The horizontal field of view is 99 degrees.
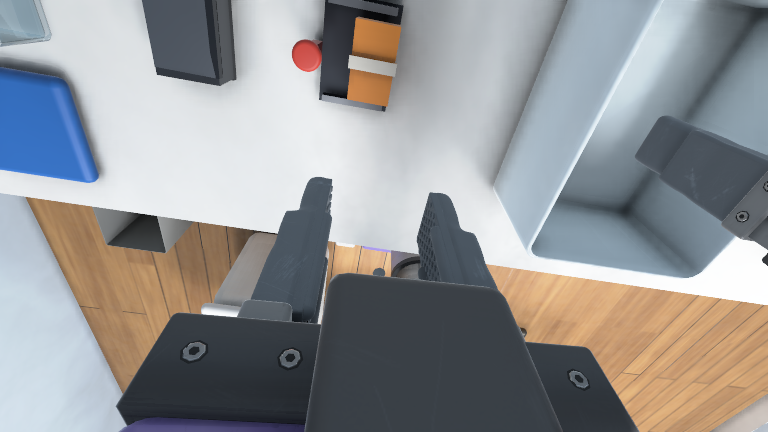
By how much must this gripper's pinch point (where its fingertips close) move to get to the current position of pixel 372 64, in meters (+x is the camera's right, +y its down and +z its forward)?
(-0.008, -0.149, 0.172)

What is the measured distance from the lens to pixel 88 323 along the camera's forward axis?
1.985 m

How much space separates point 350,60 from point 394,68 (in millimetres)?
44

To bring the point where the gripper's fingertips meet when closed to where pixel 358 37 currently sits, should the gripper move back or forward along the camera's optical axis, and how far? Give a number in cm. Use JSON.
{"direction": "forward", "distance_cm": 16.3}

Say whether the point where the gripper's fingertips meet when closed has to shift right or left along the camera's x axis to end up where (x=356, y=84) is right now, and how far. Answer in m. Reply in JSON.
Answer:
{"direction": "left", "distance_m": 0.026}

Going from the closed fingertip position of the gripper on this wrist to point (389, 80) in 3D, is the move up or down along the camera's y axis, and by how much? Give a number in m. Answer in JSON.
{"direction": "up", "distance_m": 0.138}

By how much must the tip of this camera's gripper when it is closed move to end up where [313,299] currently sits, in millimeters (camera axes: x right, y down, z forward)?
(-16, 26, -67)

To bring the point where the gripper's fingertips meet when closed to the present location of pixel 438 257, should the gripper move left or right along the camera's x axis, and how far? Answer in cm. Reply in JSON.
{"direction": "right", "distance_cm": 2.3}

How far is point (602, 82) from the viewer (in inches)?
10.41

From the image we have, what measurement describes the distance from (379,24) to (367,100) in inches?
2.83

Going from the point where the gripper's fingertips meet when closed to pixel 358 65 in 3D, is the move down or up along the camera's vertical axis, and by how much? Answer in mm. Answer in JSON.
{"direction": "up", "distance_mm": 148}

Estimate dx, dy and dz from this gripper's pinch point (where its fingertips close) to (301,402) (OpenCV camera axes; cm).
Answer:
(-1.1, 3.6, -10.0)

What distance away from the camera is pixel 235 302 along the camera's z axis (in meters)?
1.214

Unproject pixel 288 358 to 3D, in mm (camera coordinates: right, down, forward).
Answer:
(-18, 28, 64)

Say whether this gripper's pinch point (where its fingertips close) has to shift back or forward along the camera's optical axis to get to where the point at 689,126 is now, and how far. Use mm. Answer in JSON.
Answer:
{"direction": "forward", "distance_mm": 20}

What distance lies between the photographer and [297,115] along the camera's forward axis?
410 millimetres

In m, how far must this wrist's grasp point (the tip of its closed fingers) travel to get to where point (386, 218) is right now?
0.334

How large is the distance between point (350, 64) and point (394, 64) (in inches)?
1.73

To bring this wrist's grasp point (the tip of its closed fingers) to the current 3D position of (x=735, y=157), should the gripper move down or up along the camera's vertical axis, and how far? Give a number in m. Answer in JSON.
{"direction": "up", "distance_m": 0.023}

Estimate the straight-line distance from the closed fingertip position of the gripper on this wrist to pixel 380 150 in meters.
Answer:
0.287
